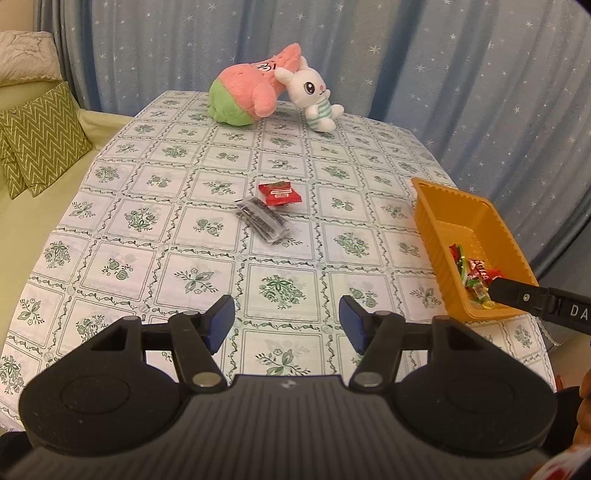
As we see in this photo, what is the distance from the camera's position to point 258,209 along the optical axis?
374mm

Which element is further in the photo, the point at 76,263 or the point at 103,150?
the point at 103,150

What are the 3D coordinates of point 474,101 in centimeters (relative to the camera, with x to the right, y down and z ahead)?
(64.3, -45.5, 70.8)

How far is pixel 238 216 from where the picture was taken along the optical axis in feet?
1.272

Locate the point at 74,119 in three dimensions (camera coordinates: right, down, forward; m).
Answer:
(-0.919, -0.492, 0.845)

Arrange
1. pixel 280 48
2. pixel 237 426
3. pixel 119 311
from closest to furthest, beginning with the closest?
pixel 237 426 < pixel 119 311 < pixel 280 48

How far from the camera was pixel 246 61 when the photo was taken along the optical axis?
33.46 inches

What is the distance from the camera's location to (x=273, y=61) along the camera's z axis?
0.543 metres

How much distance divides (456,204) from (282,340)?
1.355 ft

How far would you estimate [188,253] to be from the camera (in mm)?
327

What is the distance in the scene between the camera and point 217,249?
1.118 feet

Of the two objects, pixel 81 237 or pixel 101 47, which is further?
pixel 101 47

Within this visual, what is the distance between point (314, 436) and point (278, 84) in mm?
623

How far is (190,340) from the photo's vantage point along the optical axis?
0.079 meters

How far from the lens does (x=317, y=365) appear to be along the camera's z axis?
0.260m

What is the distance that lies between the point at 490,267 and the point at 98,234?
649mm

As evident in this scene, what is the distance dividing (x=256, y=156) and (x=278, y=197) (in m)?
0.148

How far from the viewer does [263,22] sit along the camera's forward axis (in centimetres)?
72.6

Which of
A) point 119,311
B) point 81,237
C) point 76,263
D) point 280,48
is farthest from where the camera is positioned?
point 280,48

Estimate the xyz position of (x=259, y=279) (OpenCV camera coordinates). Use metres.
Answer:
(-0.034, 0.054, 0.323)

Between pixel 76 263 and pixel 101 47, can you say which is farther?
pixel 101 47

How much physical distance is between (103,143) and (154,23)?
1.858 feet

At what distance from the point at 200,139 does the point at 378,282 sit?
0.421 m
